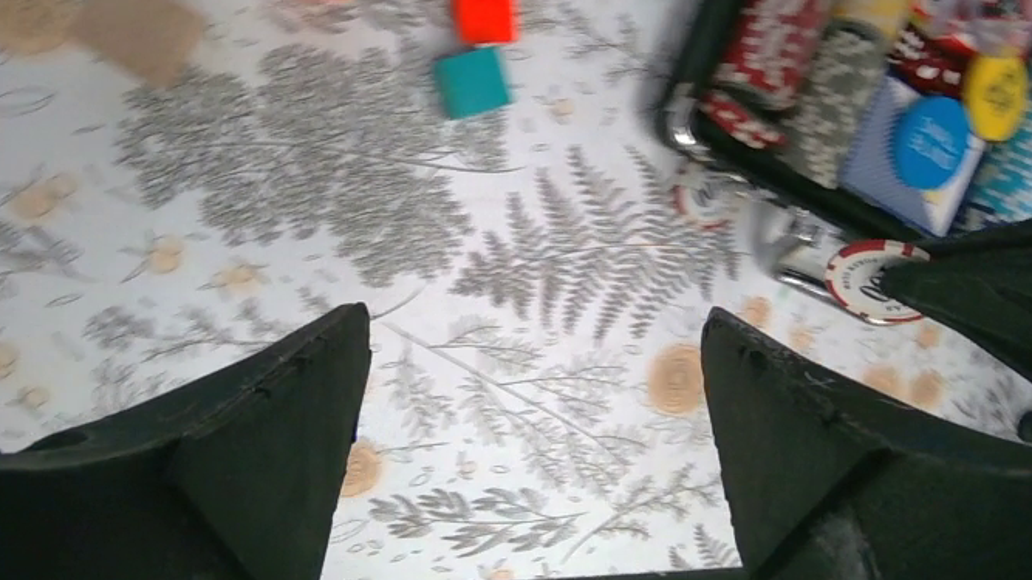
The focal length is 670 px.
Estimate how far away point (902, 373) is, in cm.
41.9
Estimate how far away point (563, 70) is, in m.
0.310
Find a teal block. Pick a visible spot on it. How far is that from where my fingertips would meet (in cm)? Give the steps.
Where the fingertips would meet: at (530, 316), depth ≈ 14.9 cm
Teal block: at (471, 78), depth ≈ 27.0 cm
Ahead = object depth - fingertip depth = 27.0 - 14.9 = 12.1 cm
Right of the fingertips ≈ -2.6 cm
Down from the fingertips ≈ -8.2 cm
Distance = √(ahead² + right² + down²) = √(12.1² + (-2.6)² + (-8.2)²) = 14.8 cm
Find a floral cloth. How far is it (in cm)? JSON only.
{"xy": [129, 225], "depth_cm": 25.8}
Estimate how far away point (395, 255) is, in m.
0.296
